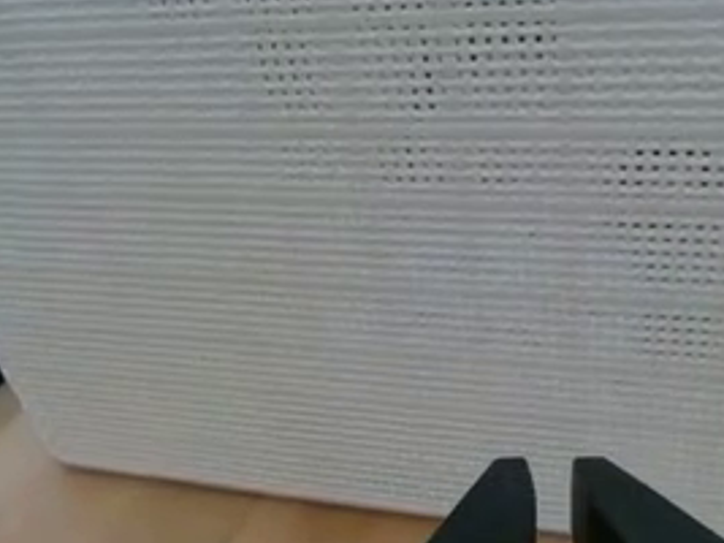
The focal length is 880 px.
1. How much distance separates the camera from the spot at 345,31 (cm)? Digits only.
19.2
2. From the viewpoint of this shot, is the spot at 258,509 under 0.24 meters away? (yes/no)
No
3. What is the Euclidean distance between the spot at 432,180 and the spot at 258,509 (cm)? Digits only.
15.0
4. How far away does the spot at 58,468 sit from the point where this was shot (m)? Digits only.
0.339
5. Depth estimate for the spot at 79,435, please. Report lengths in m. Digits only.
0.305
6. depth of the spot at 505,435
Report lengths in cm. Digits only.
23.9
